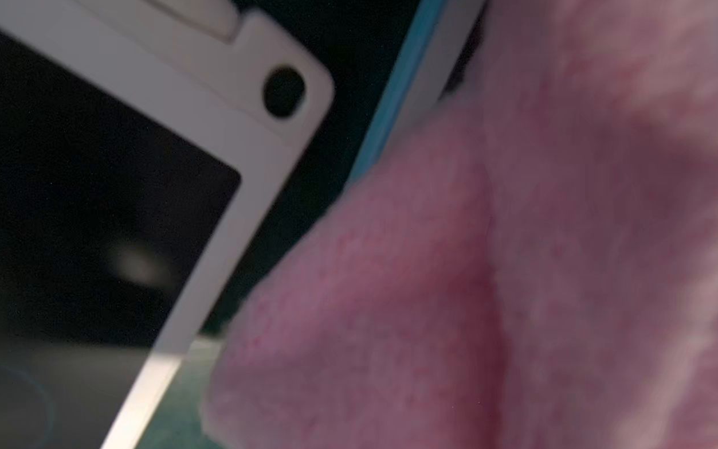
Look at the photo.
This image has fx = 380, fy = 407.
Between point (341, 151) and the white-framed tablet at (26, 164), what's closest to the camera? the white-framed tablet at (26, 164)
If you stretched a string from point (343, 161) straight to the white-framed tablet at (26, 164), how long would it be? 5 cm
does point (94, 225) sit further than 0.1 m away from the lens no
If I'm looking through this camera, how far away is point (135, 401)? 8 cm
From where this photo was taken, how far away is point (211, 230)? 7 cm
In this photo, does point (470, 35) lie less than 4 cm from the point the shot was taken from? no
